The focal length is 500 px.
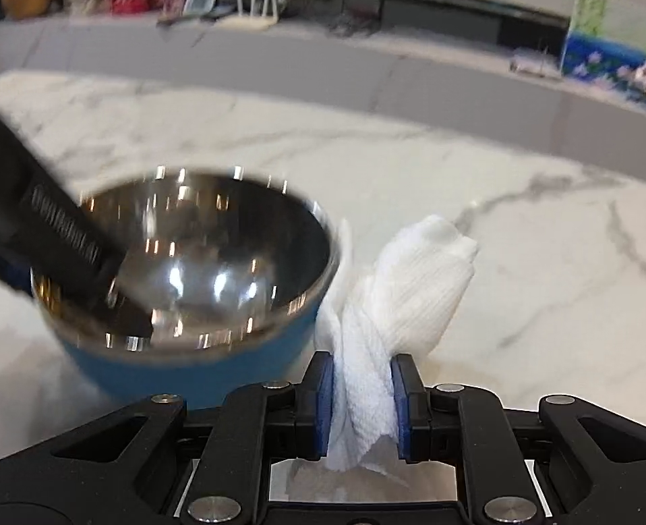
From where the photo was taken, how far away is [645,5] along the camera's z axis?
3.910ft

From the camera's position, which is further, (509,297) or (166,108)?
(166,108)

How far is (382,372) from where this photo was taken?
0.129m

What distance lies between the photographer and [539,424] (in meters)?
0.084

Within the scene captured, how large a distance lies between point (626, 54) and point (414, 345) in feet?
5.217

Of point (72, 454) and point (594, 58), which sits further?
point (594, 58)

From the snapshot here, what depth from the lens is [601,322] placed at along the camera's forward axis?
0.923 feet

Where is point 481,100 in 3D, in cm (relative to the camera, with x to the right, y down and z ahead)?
(44.6, -45.9, 133.7)

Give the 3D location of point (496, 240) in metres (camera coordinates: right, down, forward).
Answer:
(0.126, -0.016, 0.354)

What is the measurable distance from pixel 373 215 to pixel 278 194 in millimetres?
142

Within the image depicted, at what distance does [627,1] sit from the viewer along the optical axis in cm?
120.4

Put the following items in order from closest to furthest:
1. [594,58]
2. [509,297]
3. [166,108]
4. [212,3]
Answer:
[509,297], [166,108], [594,58], [212,3]

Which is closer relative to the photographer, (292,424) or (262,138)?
(292,424)

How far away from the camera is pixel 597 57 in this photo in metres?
1.315

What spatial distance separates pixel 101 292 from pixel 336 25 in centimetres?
160.6

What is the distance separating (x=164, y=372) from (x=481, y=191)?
1.106 ft

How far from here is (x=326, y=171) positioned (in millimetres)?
425

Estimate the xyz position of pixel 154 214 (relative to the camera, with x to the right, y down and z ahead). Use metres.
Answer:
(-0.086, -0.024, 0.247)

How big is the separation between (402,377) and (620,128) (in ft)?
4.682

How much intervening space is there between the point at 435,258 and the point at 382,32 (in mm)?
1597

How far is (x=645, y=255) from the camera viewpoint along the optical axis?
13.82 inches

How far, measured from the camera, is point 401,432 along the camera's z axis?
0.099 m

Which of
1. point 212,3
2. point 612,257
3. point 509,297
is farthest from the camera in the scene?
point 212,3
